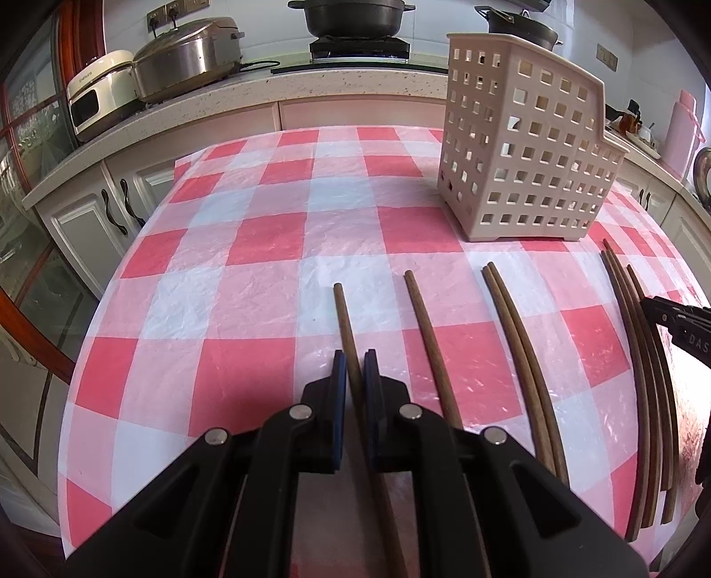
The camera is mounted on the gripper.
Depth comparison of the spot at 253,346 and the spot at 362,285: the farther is the spot at 362,285.
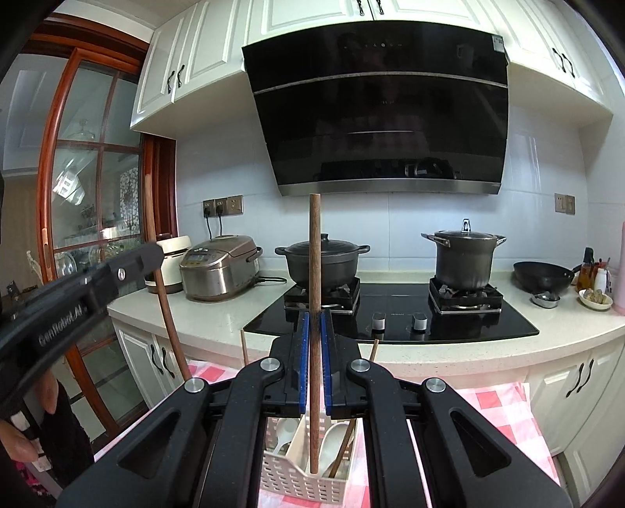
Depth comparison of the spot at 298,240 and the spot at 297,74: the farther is the spot at 298,240.
